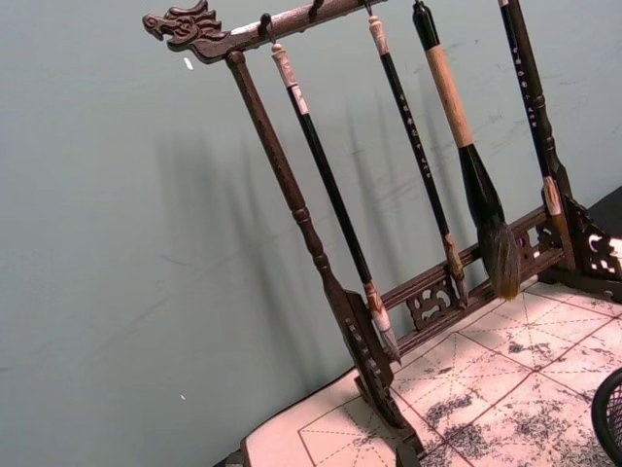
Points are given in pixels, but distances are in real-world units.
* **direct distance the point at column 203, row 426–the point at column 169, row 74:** 13.5 inches
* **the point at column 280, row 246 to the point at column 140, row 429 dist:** 8.9 inches
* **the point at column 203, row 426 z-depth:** 15.4 inches
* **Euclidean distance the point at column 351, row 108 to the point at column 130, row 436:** 15.4 inches
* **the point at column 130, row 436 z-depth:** 14.6 inches
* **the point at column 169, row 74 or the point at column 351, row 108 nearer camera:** the point at column 169, row 74
